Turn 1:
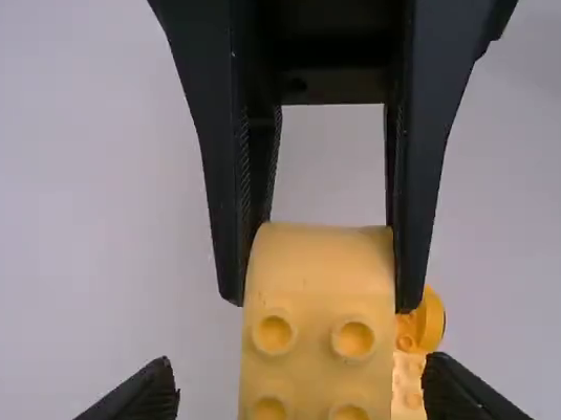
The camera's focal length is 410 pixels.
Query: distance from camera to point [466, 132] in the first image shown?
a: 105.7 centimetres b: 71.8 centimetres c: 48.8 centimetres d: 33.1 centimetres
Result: d
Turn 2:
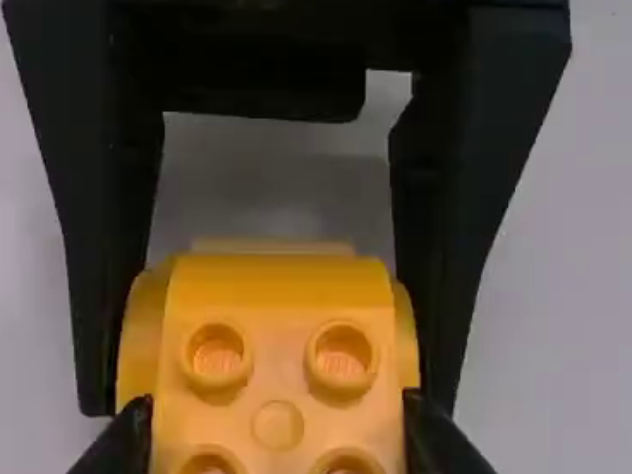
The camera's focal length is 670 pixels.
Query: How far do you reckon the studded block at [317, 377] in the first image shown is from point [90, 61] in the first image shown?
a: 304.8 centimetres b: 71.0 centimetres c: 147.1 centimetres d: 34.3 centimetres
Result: d
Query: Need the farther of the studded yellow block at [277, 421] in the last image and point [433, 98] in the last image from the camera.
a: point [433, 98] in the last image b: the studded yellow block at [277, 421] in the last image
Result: a
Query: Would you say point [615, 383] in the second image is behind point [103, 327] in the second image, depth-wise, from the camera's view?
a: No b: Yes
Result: b
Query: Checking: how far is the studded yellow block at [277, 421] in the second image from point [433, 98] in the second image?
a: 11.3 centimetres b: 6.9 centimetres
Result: b
